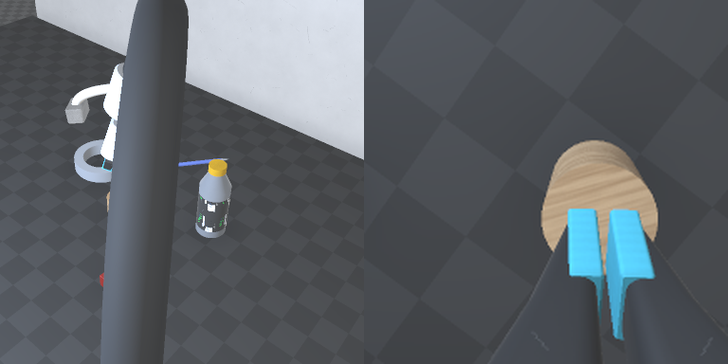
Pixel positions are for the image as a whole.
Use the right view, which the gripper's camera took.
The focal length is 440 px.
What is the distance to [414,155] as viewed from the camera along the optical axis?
229 millimetres

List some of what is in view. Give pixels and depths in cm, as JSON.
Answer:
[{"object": "cylinder", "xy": [596, 191], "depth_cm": 16.6}]

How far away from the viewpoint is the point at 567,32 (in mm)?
209

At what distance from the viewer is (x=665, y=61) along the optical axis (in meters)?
0.208

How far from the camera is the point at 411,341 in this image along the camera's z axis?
25.5 cm

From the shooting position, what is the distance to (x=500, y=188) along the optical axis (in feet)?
0.754
